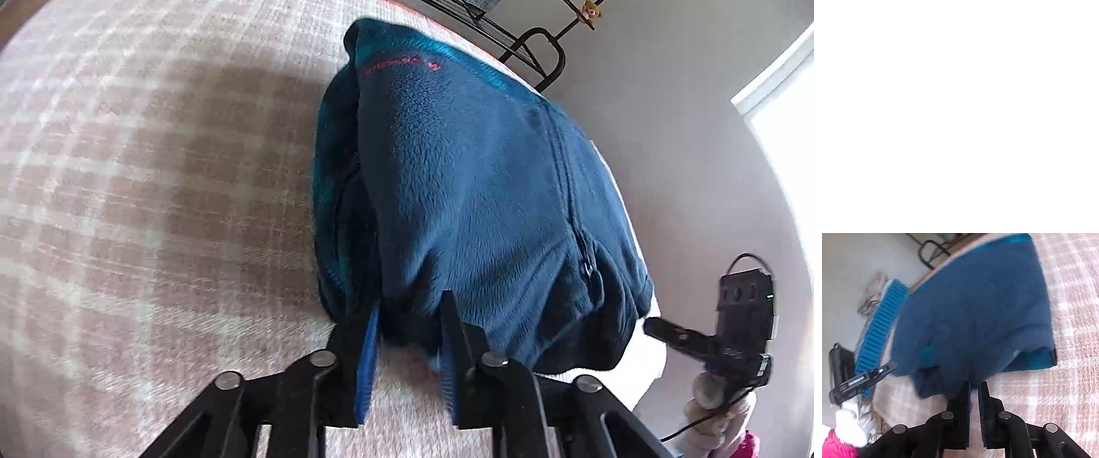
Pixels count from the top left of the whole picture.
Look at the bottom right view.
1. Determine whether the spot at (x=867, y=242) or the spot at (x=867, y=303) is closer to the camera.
The spot at (x=867, y=242), it seems.
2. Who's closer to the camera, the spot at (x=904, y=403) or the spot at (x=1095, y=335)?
It's the spot at (x=1095, y=335).
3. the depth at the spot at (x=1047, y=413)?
Approximately 14.5 centimeters.
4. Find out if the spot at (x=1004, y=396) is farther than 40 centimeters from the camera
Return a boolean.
False
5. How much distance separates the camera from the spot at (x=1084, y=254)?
The camera is 17.1 centimeters from the spot at (x=1084, y=254).
